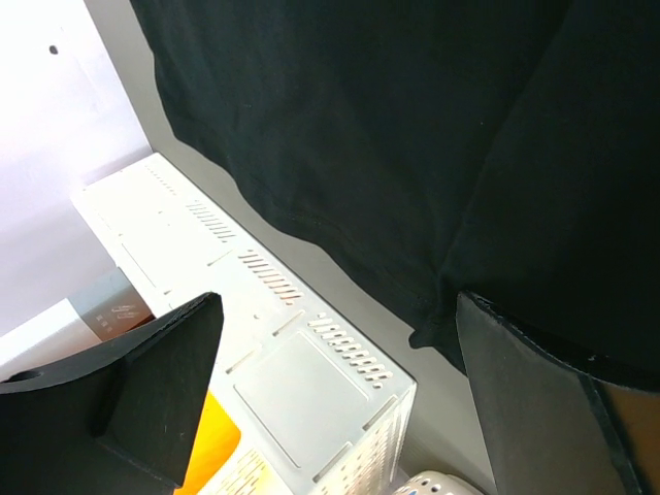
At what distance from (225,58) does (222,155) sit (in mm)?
71

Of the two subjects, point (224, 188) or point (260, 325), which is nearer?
point (260, 325)

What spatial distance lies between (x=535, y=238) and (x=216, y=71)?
0.165 meters

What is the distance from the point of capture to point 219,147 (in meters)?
0.241

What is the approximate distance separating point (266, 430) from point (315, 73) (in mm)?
182

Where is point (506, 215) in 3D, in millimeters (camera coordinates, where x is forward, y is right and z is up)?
(110, 47, 9)

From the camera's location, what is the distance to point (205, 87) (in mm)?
213

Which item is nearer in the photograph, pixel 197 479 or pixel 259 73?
pixel 259 73

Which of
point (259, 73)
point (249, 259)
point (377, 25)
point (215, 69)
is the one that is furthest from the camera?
point (249, 259)

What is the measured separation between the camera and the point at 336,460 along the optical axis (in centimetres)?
20.8

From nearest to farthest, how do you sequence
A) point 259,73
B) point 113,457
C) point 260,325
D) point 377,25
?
1. point 113,457
2. point 377,25
3. point 259,73
4. point 260,325

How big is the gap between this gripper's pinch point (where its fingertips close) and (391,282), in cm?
3.5

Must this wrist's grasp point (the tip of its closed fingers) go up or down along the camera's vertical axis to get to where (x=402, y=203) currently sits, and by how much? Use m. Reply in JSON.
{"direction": "up", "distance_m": 0.035}

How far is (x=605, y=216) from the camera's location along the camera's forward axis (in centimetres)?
9.0

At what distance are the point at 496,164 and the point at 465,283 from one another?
0.048 m

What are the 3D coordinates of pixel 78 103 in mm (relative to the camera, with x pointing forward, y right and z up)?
(342, -220, 124)

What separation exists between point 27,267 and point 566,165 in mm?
469

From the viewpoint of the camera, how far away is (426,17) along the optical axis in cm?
9.6

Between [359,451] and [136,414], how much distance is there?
169mm

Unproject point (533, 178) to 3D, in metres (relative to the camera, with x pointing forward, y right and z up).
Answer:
(0.098, 0.049, 0.017)

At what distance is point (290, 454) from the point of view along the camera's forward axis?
21.1cm

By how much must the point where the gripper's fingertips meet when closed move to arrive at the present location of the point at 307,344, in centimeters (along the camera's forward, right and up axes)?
(10.3, -1.8, -4.2)

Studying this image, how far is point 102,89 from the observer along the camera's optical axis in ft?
1.142

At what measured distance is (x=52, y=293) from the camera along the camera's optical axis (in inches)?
16.77

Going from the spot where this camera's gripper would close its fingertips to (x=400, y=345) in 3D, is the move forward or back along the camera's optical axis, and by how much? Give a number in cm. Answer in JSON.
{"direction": "forward", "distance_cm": 7.2}

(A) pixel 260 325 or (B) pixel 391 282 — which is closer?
(B) pixel 391 282

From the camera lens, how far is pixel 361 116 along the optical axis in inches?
5.28
